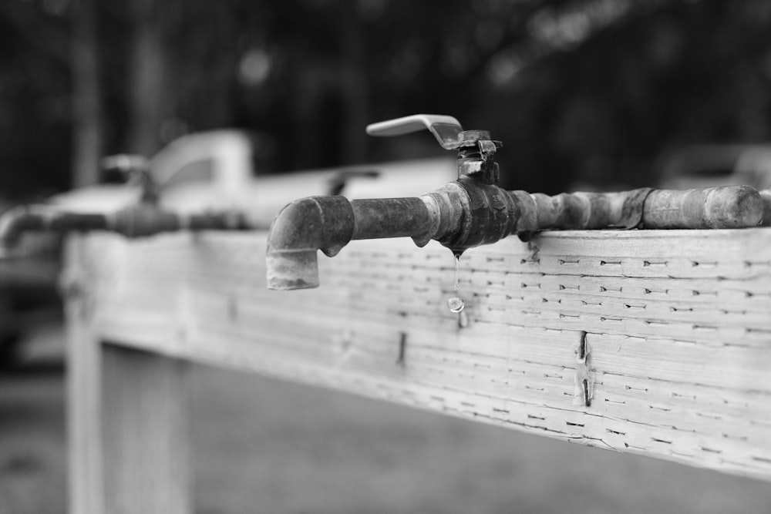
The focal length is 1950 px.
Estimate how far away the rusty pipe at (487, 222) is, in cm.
106.2
